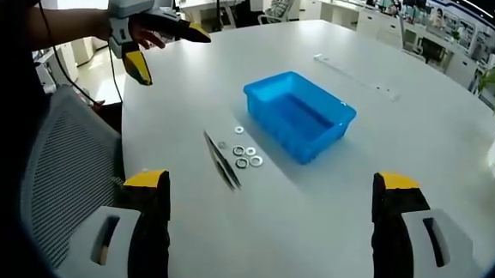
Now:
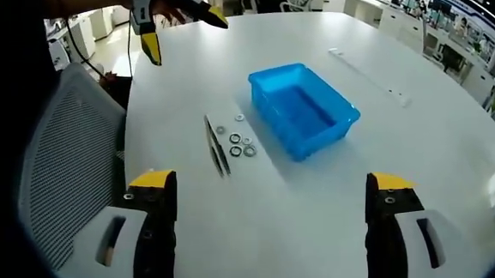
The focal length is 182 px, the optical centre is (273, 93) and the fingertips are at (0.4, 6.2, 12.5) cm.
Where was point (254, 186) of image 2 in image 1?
[265, 194]
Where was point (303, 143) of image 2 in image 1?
[307, 147]
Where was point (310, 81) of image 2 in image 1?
[304, 88]
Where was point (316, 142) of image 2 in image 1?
[319, 144]
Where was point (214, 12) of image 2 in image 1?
[196, 27]
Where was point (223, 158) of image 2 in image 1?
[231, 172]
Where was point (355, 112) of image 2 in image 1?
[351, 112]
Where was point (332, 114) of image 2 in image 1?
[328, 116]
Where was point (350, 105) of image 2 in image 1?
[346, 106]
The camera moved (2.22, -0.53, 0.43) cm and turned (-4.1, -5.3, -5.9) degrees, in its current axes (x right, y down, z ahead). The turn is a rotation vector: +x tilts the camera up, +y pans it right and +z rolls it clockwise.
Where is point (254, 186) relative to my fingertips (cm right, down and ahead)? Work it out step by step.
Match in image 1: (265, 194)
Lens distortion: large, but it mostly cancels out here
Without the rotation = (265, 194) rotated by (4.1, 5.3, 5.9) degrees = (273, 177)
Disparity in x = 273 - 254 = 19 px
Pixels from centre = 273 - 273 = 0 px
Depth = (focal length * move right - pixels from centre * move ahead) / disparity = (182 * 2.22 - 0 * 0.43) / 19 = (404.04 - 0) / 19 = 404.04 / 19 = 21.3 cm
Right of the camera: about -2.4 cm
Down from the camera: about 12.1 cm
Offset = (right, down, depth) - fingertips = (-2.4, 12.1, 21.3) - (0.4, 6.2, 12.5) = (-2.8, 5.9, 8.8) cm
Is that point where the fingertips would close? no
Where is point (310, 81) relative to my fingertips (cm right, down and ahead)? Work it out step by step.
Match in image 1: (304, 88)
Lens distortion: too large to triangulate
Depth by eye: about 34.7 cm
Right of the camera: about 7.3 cm
Down from the camera: about -2.2 cm
Offset = (right, down, depth) - fingertips = (7.3, -2.2, 34.7) - (0.4, 6.2, 12.5) = (6.9, -8.4, 22.2) cm
Is that point where the fingertips would close? no
